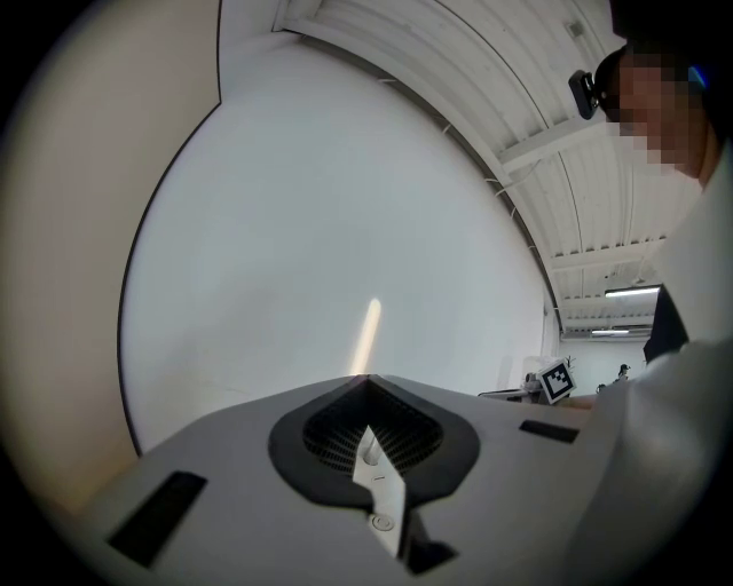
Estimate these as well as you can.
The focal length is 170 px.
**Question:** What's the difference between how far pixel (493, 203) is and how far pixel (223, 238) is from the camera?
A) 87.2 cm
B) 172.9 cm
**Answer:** A

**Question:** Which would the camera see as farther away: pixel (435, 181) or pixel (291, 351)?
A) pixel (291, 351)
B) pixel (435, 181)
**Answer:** B

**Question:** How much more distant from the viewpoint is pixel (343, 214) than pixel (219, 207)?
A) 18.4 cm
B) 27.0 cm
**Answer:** A

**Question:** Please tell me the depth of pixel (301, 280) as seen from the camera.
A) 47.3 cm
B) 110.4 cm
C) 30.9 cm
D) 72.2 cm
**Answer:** A

